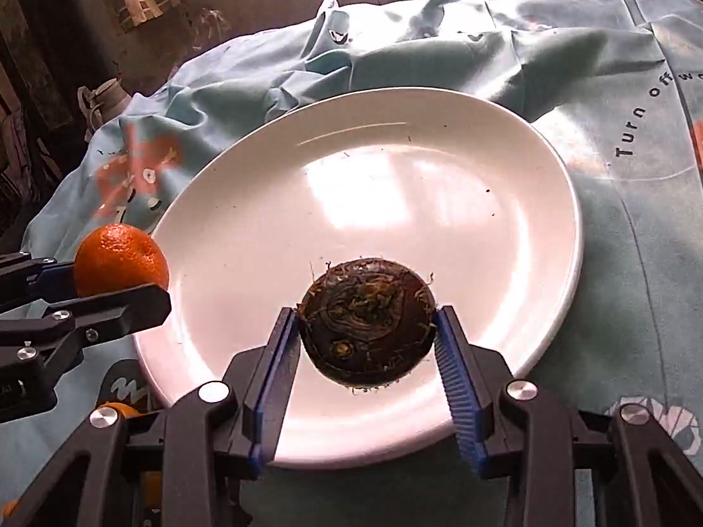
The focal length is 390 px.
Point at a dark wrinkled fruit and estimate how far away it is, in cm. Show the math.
Pixel: (369, 313)
Edges: (301, 332), (433, 312)
Size in pixels = sqrt((433 - 301)**2 + (332 - 312)**2) = 134 px
True size ~ 3.9 cm
Depth = focal length * true size / size in pixels = 390 * 3.9 / 134 = 11.4 cm
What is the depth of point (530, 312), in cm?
14.6
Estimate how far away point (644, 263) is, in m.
0.152
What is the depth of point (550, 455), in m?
0.053
